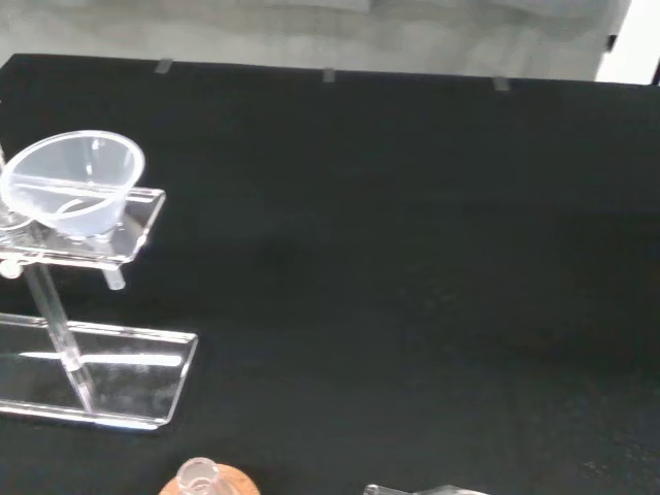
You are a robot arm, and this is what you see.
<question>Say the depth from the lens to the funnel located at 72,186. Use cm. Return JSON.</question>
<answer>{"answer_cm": 44.3}</answer>
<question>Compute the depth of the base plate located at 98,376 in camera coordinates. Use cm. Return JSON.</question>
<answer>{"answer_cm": 55.9}</answer>
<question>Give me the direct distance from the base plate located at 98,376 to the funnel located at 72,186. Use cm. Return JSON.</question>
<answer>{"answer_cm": 19.7}</answer>
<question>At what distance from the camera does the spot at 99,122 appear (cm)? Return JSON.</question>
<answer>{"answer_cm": 86.1}</answer>
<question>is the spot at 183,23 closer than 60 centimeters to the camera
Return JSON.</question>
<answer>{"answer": false}</answer>
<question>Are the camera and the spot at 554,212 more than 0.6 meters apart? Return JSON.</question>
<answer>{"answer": true}</answer>
